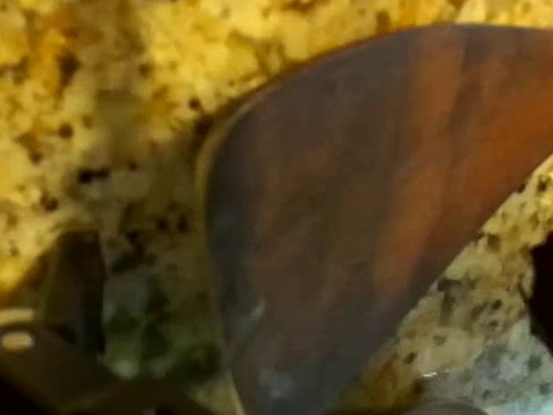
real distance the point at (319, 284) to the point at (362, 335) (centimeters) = 2.2
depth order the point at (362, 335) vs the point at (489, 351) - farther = point at (489, 351)
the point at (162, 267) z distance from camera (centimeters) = 16.7
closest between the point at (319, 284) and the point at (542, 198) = point at (319, 284)
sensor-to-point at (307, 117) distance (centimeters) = 17.0
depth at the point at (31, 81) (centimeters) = 13.8
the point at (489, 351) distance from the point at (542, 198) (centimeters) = 4.6
